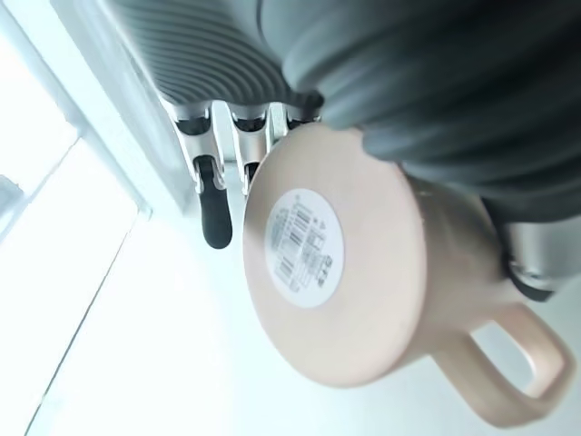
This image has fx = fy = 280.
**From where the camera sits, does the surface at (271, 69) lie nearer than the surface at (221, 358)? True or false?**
true

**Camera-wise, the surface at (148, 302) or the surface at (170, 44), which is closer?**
the surface at (170, 44)

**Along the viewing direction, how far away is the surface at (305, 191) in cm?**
9.7 centimetres

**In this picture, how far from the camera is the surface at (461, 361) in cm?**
9.3 centimetres

